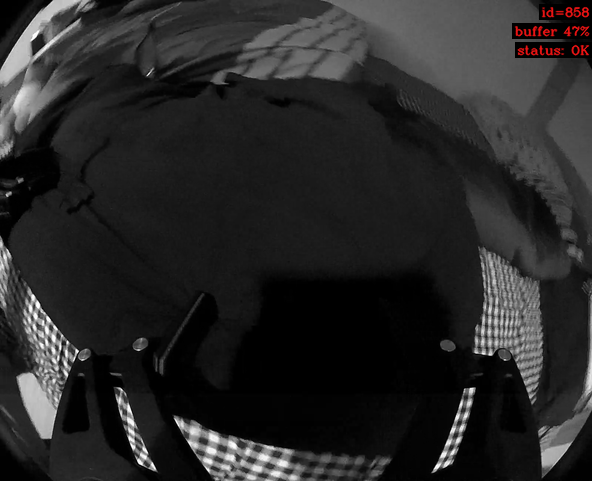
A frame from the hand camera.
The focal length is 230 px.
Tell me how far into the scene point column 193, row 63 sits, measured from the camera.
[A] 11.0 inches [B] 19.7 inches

[A] 11.0 inches

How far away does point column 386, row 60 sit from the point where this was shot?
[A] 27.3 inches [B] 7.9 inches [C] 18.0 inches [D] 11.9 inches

[A] 27.3 inches

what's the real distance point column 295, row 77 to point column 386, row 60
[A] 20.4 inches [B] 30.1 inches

[B] 30.1 inches

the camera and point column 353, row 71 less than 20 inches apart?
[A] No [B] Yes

[B] Yes

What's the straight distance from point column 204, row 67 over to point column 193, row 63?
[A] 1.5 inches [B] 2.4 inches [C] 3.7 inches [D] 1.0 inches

[D] 1.0 inches

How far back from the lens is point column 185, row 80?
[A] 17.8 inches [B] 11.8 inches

[B] 11.8 inches

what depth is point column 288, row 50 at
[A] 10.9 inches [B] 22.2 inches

[A] 10.9 inches

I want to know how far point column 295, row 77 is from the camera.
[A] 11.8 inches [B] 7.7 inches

[A] 11.8 inches

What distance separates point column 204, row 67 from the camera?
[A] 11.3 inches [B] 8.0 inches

[A] 11.3 inches

